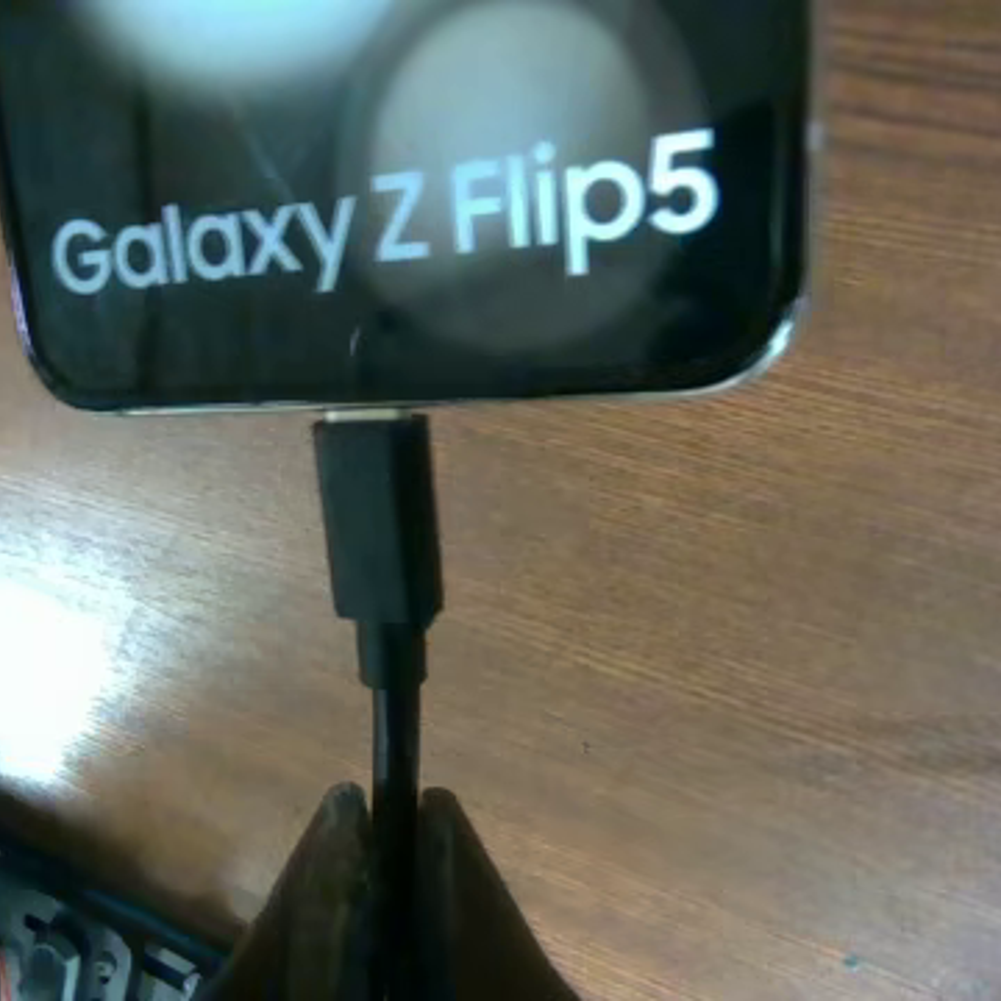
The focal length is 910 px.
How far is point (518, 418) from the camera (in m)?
0.305
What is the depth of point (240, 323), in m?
0.072
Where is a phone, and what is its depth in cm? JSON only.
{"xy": [365, 204], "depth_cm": 6.7}
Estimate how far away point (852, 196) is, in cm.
26.5
